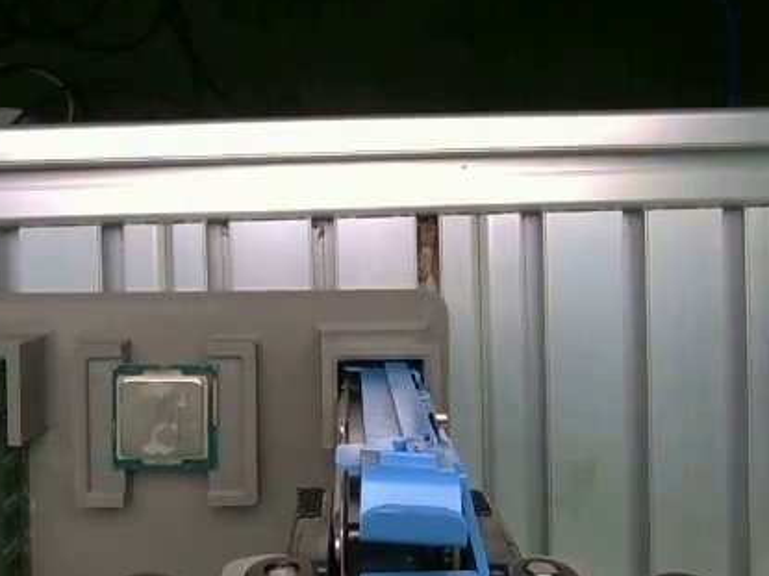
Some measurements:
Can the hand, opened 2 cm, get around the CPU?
no
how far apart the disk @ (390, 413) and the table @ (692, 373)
15.7 cm
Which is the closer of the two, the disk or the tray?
the disk
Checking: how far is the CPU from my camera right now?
25.7 cm
